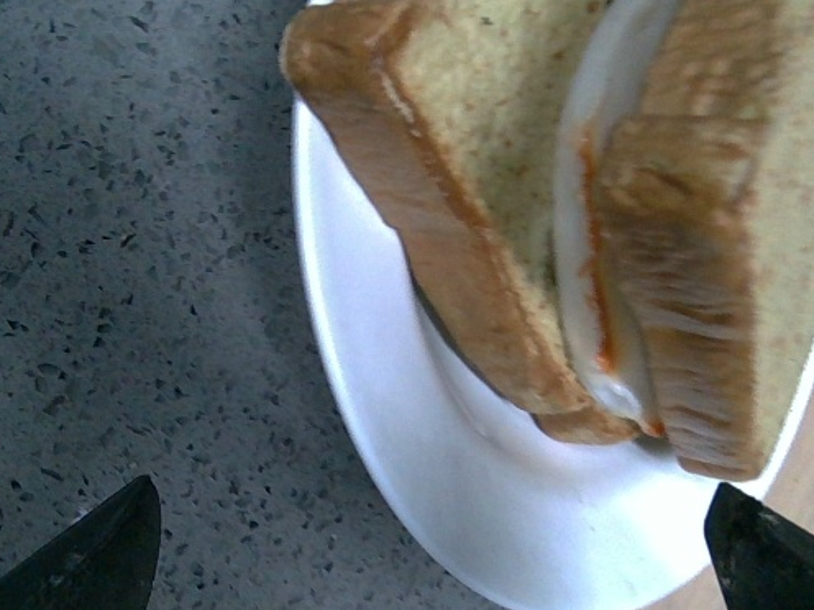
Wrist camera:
What is the lateral distance, with direction, from the gripper tips to the plate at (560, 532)? Answer in centimetres.
right by 3.7 cm
Tell me how much farther the gripper must advance to line up with the plate. Answer in centimetres.
4.3 cm
Is the plate higher or lower than the gripper's aim point in the wrist camera, and by what distance? Answer in centimetres.
down by 4.5 cm
